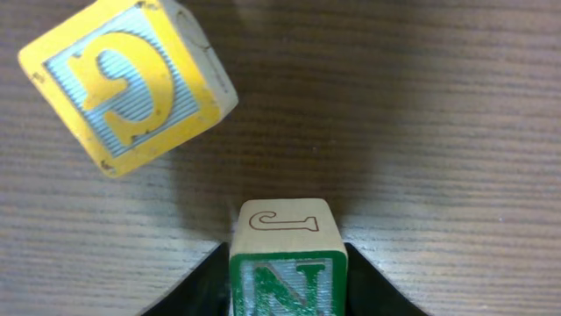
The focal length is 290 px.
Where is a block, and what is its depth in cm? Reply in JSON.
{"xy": [287, 251], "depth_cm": 7.1}
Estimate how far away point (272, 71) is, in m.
0.086
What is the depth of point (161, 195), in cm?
9.7
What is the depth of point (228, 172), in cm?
9.5
